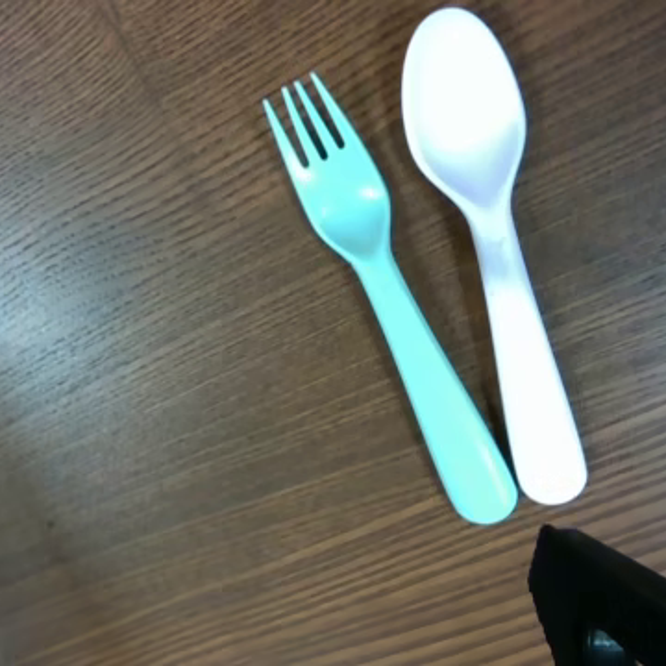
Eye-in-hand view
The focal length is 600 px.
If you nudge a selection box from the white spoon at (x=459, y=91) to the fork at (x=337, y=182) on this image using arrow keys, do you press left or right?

left

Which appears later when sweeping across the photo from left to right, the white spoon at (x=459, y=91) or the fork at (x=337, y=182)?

the white spoon

